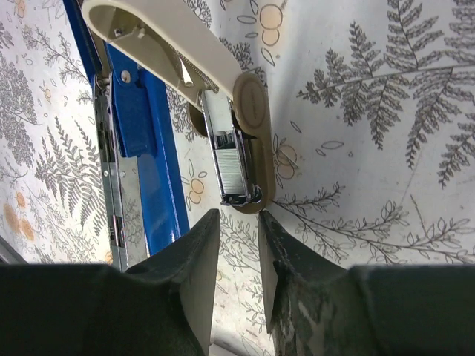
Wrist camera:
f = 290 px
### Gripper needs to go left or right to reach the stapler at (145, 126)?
Left

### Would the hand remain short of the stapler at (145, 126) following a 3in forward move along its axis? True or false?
False

